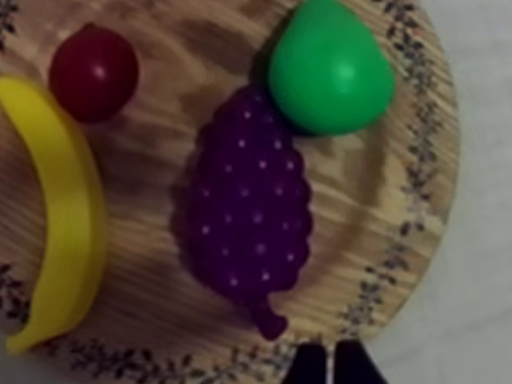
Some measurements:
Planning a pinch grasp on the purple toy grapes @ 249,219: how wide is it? 2.5 in
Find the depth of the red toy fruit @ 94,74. 10.2 in
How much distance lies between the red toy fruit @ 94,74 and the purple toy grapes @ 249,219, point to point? 4.4 in
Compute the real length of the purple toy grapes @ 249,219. 4.7 in
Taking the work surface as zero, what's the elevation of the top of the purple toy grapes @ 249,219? 2.1 in
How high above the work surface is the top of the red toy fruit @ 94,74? 1.9 in
